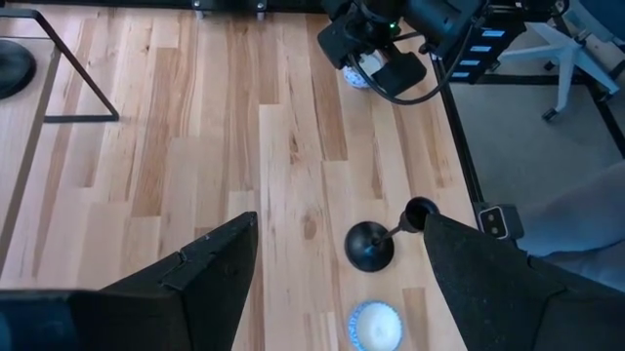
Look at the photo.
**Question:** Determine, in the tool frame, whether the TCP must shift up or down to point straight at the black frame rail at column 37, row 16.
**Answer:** up

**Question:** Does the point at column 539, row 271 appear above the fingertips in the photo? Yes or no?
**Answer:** no

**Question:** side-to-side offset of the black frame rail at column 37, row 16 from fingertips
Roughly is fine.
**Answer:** 283 millimetres left

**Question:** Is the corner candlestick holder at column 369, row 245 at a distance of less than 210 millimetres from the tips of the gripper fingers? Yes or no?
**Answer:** no

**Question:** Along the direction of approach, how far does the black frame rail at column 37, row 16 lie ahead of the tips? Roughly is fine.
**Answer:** about 246 millimetres

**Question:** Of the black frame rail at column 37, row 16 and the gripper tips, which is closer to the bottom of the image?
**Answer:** the gripper tips

